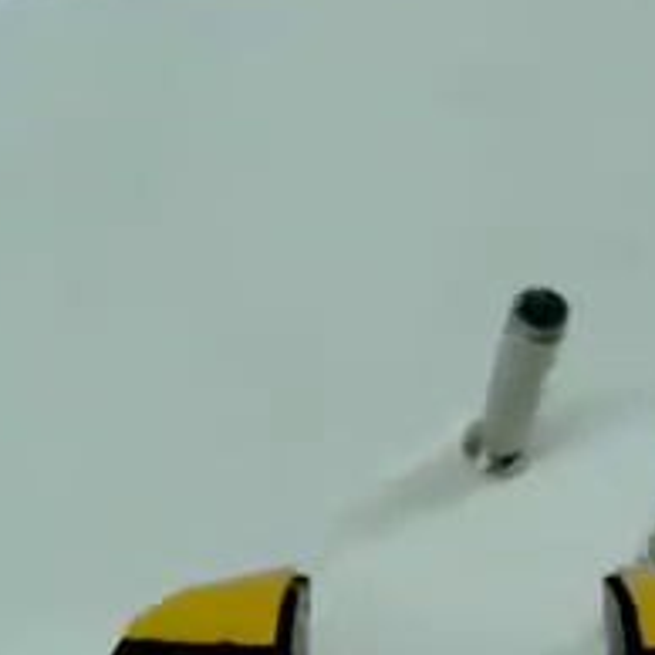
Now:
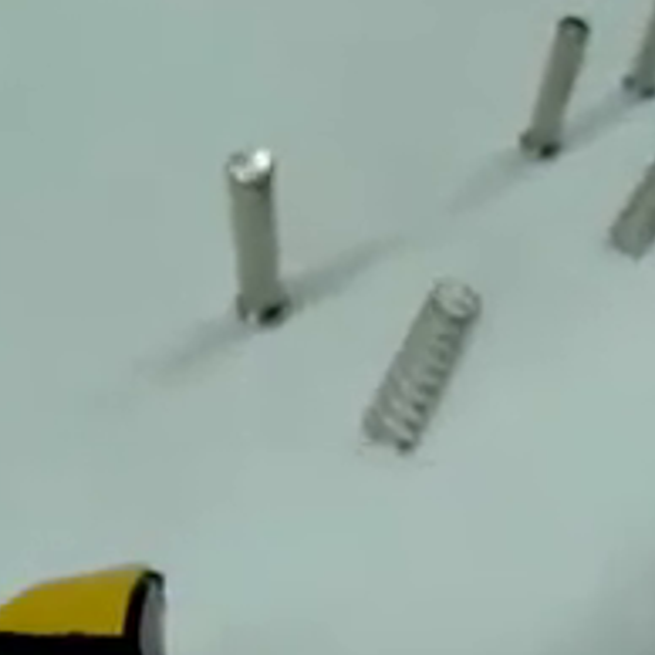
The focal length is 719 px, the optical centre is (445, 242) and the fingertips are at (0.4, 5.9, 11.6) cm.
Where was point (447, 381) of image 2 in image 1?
out of view
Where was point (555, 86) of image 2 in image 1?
out of view
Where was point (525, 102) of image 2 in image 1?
out of view
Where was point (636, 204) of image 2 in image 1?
out of view
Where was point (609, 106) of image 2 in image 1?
out of view
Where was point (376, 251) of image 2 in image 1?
[625, 398]
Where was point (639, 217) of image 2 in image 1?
out of view
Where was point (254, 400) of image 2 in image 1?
[481, 568]
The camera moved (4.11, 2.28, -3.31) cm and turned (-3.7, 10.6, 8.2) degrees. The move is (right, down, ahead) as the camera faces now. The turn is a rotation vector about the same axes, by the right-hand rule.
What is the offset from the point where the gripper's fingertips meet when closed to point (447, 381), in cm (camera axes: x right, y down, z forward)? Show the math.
In image 1: out of view, so can't triangulate
Depth ≈ 20.4 cm
Right of the camera = (x - centre x) · depth / focal length = (447 - 445) · 20.4 / 719 = 0.1 cm
Down from the camera = (y - centre y) · depth / focal length = (381 - 242) · 20.4 / 719 = 3.9 cm
From the fingertips = (right, down, depth) - fingertips = (0.1, 3.9, 20.4) - (0.4, 5.9, 11.6) = (-0.3, -2.0, 8.8) cm
Is that point where the fingertips would close? no
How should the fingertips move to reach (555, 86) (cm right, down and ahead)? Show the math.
In image 1: out of view, so can't triangulate
Depth ≈ 25.5 cm
Right of the camera ≈ 4.0 cm
Down from the camera ≈ -5.7 cm
From the fingertips = (right, down, depth) - fingertips = (4.0, -5.7, 25.5) - (0.4, 5.9, 11.6) = (3.6, -11.6, 13.9) cm
Is that point where the fingertips would close? no
